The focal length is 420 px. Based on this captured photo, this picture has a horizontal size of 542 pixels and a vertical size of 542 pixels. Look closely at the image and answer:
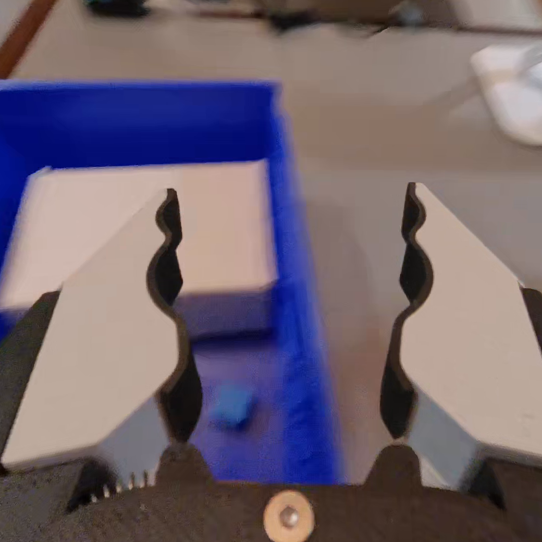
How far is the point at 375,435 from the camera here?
269 mm

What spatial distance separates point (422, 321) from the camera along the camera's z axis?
82 millimetres

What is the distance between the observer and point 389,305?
312 millimetres

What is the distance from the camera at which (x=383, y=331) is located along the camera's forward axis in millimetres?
302

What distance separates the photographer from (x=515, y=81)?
44.3 cm

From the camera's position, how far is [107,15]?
19.44 inches

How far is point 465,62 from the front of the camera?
0.465 m

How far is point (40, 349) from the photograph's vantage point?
8.1 cm
